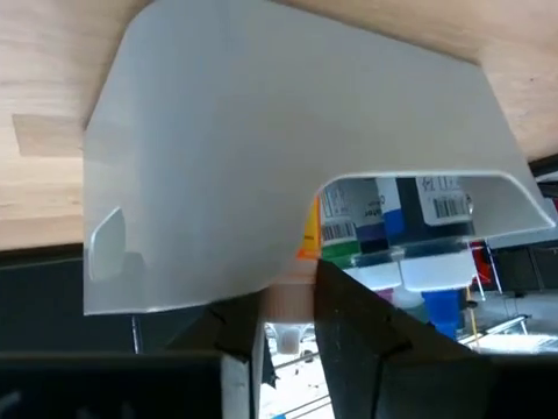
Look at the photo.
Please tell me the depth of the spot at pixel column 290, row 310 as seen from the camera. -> 0.088m
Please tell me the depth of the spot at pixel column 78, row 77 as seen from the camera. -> 0.133m
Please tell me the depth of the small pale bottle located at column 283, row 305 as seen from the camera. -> 0.088m
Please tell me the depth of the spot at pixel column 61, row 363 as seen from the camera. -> 0.034m
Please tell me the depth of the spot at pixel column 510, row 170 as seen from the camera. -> 0.152m
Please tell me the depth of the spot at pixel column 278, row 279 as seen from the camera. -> 0.086m
